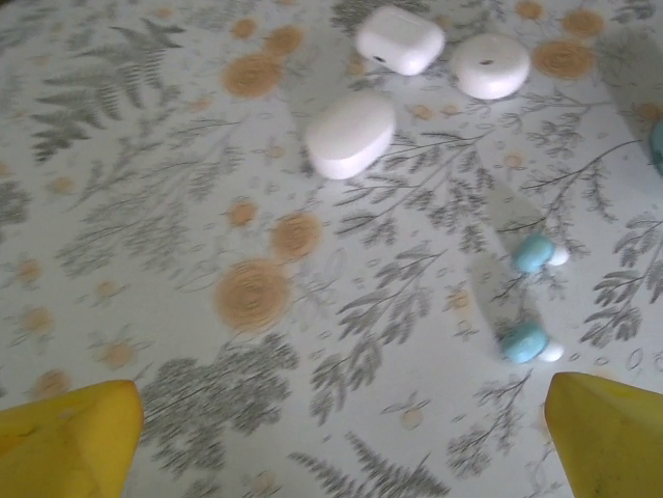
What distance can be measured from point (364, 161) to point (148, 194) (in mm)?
141

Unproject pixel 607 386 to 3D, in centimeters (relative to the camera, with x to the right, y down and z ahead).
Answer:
(5.4, 2.7, 7.9)

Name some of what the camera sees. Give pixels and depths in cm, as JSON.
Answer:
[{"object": "case", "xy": [400, 39], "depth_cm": 27.0}]

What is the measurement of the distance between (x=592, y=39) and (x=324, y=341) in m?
0.279

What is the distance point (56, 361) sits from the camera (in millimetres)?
218

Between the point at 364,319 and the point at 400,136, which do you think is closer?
the point at 364,319

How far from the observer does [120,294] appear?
232 mm

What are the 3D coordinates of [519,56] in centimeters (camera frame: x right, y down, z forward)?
(11.7, -12.3, 25.4)

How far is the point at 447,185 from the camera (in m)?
0.242

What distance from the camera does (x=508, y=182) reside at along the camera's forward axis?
0.238 meters

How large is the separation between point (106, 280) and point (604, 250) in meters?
0.281

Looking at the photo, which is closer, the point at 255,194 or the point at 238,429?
the point at 238,429

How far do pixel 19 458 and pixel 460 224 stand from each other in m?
0.211

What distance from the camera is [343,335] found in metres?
0.209

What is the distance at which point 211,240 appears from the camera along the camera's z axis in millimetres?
241

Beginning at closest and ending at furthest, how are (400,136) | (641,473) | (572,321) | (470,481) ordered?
(641,473)
(470,481)
(572,321)
(400,136)

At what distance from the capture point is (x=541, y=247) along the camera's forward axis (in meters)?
0.204

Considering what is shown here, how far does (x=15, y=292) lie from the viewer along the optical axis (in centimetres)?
24.0
